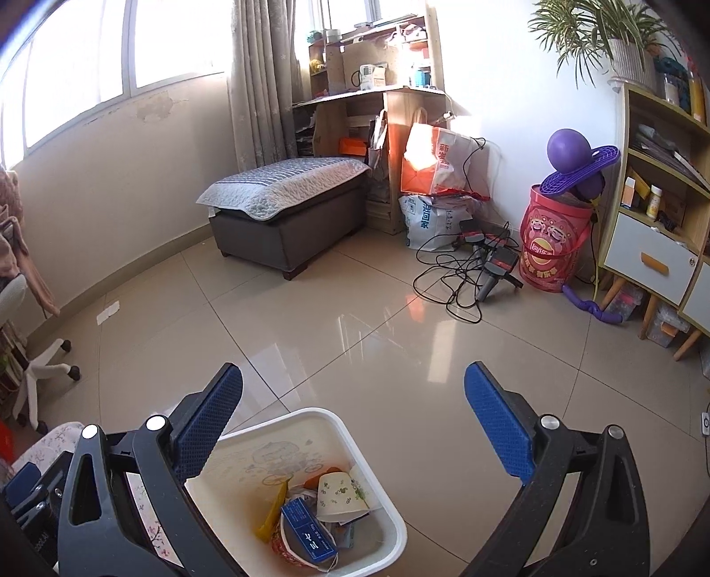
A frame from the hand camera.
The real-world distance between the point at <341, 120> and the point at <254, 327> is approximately 1.323 m.
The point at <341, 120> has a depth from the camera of 1.438 m.
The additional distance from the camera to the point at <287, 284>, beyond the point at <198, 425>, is 0.945 m.
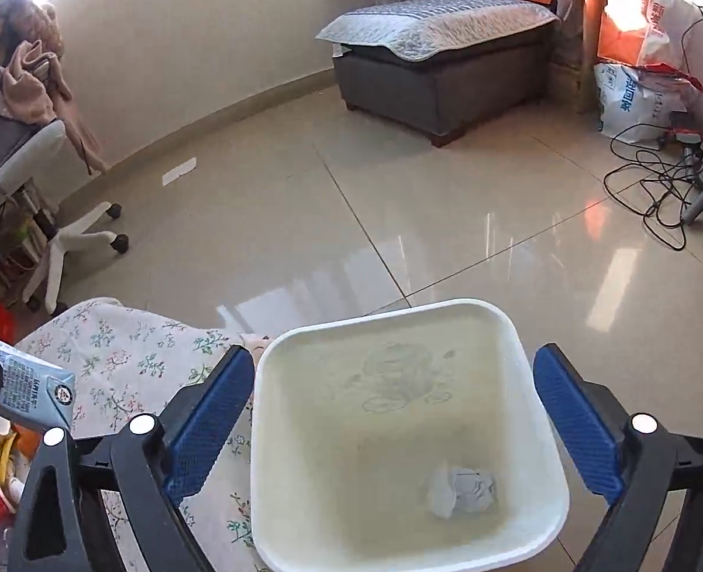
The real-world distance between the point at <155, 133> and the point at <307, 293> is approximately 1.339 m.
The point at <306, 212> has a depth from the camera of 0.888 m.
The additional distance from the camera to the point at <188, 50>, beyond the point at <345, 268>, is 0.493 m.
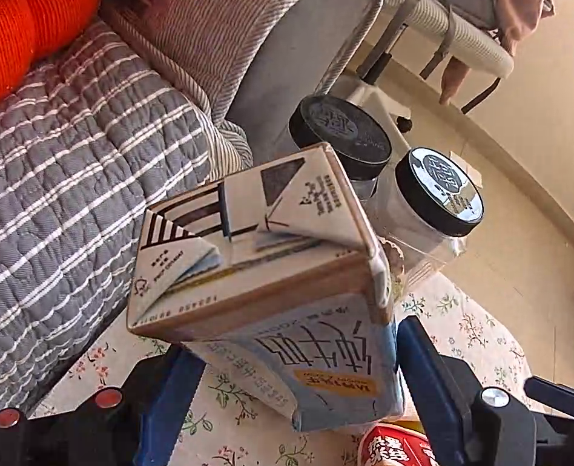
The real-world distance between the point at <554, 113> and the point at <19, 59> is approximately 1.768 m.
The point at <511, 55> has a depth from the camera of 0.736 m.
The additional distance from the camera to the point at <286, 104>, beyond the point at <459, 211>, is 0.064 m.
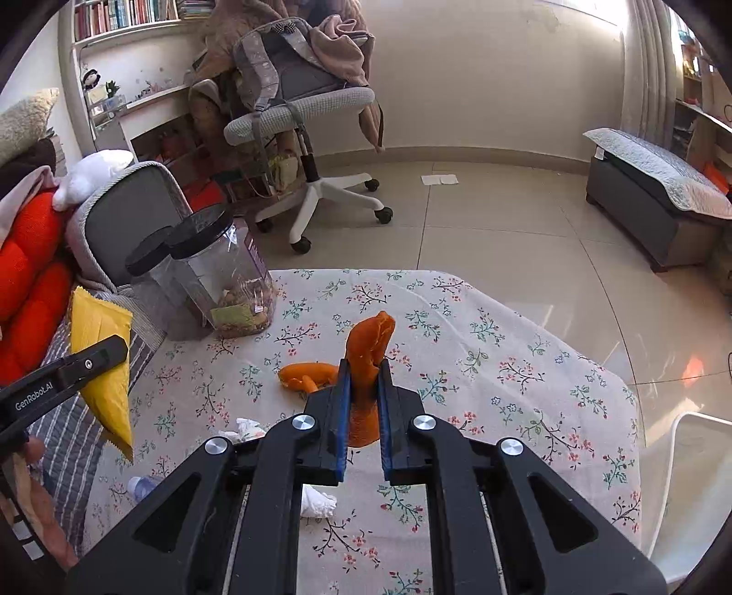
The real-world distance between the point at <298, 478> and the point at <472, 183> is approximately 1.331 m.
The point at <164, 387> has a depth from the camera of 0.307 m.
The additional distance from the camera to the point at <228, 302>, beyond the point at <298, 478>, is 0.264 m.
